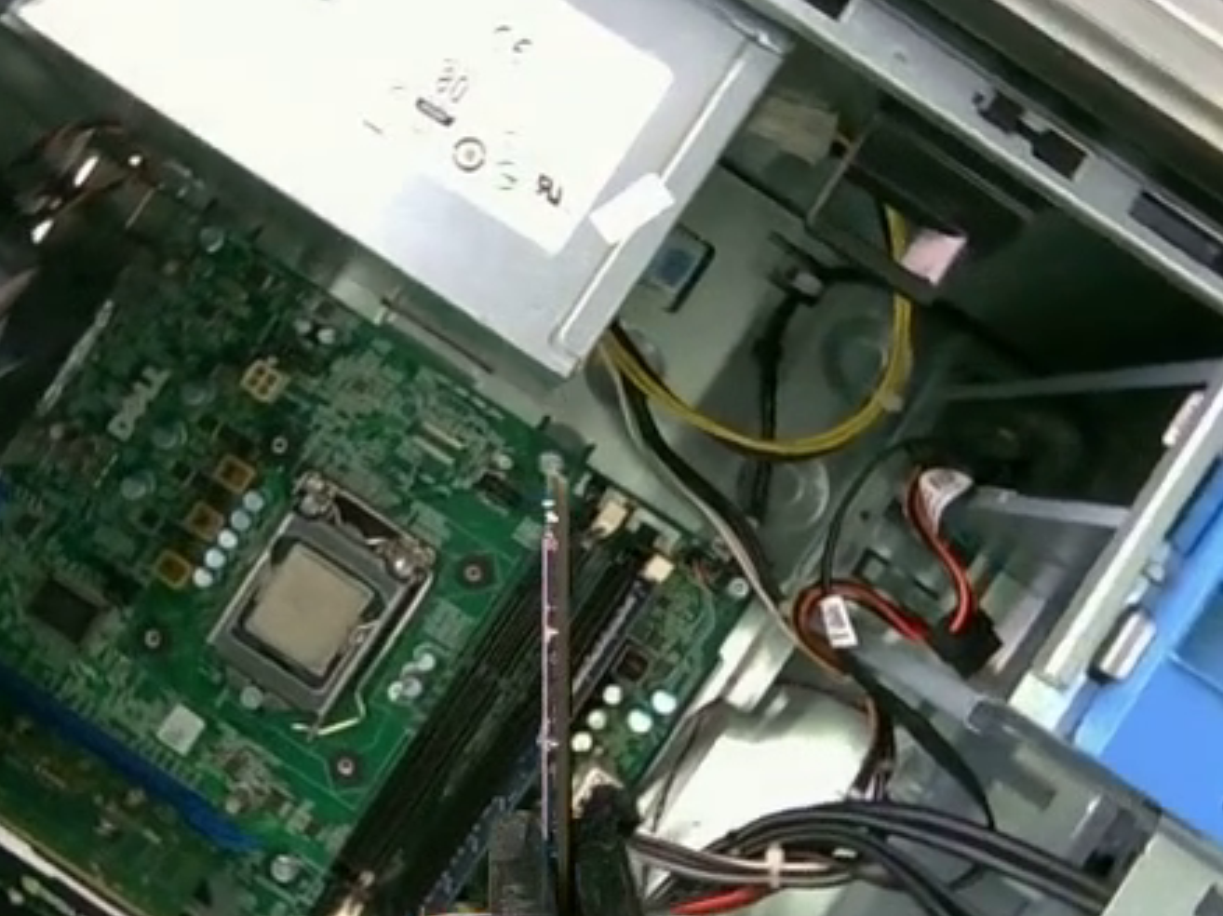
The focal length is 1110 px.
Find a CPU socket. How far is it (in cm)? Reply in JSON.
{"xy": [339, 582], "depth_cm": 35.2}
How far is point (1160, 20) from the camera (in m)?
0.195
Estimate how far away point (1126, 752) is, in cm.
20.2
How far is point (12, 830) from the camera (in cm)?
28.5
